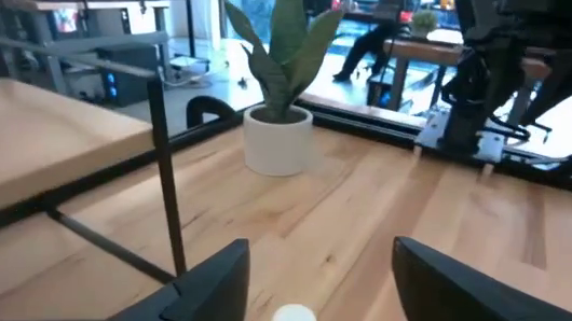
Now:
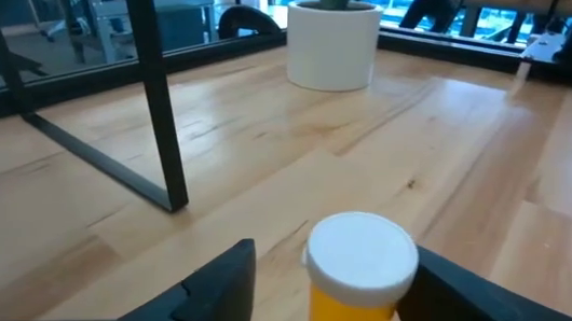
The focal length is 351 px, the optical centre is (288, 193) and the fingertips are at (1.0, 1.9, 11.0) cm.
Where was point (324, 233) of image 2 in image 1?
[280, 315]
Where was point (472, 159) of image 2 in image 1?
[370, 235]
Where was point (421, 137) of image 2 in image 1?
[339, 217]
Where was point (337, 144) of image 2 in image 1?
[282, 228]
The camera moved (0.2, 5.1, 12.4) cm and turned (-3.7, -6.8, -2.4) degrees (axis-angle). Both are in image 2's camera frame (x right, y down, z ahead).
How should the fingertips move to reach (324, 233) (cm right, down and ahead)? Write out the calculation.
Match in image 1: (280, 315)
Lens distortion: small
With the camera's turn undone = (280, 315) rotated by (3.7, 6.8, 2.4) degrees = (317, 291)
Disparity in y = 291 - 233 = 58 px
Pixels from centre = 291 - 193 = 98 px
Depth = (focal length × move down - pixels from centre × move ahead) / disparity = (351 × 5.1 - 98 × 12.4) / 58 = (1790.1 - 1215.2) / 58 = 574.9 / 58 = 9.9 cm
Right of the camera = (x - centre x) × depth / focal length = (324 - 288) × 9.9 / 351 = 1.0 cm
Down from the camera = (y - centre y) × depth / focal length = (233 - 193) × 9.9 / 351 = 1.1 cm
Offset = (right, down, depth) - fingertips = (1.0, 1.1, 9.9) - (1.0, 1.9, 11.0) = (0.0, -0.8, -1.1) cm
Would closing now pinch that exact spot? maybe
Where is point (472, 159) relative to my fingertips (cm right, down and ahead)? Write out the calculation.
Match in image 1: (370, 235)
Lens distortion: small
With the camera's turn undone = (370, 235) rotated by (3.7, 6.8, 2.4) degrees = (413, 218)
Disparity in x = 413 - 472 = -59 px
Pixels from centre = 413 - 288 = 125 px
Depth = (focal length × move right - pixels from centre × move ahead) / disparity = (351 × 0.2 - 125 × 12.4) / (-59) = (70.2 - 1550) / (-59) = -1479.8 / (-59) = 25.1 cm
Right of the camera = (x - centre x) × depth / focal length = (472 - 288) × 25.1 / 351 = 13.2 cm
Down from the camera = (y - centre y) × depth / focal length = (159 - 193) × 25.1 / 351 = -2.4 cm
Offset = (right, down, depth) - fingertips = (13.2, -2.4, 25.1) - (1.0, 1.9, 11.0) = (12.2, -4.3, 14.1) cm
Would closing now pinch that exact spot? no
